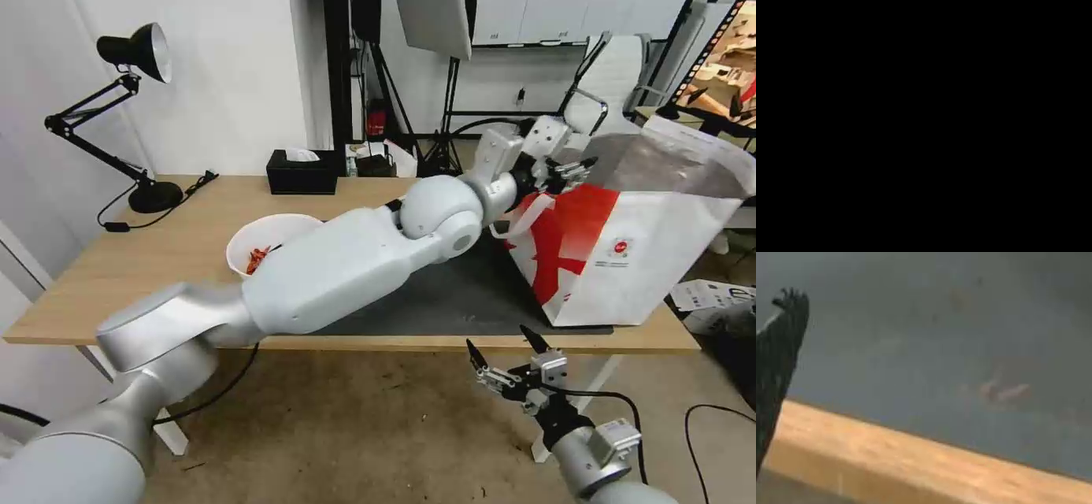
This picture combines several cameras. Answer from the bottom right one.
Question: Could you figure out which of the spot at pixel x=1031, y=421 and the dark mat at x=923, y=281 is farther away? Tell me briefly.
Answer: The dark mat at x=923, y=281.

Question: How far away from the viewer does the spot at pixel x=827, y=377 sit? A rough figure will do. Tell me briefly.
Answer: About 11 inches.

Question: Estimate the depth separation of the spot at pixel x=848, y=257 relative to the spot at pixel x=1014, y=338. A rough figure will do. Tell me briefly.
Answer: Estimated 4 inches.

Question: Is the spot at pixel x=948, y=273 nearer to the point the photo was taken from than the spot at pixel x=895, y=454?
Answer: No

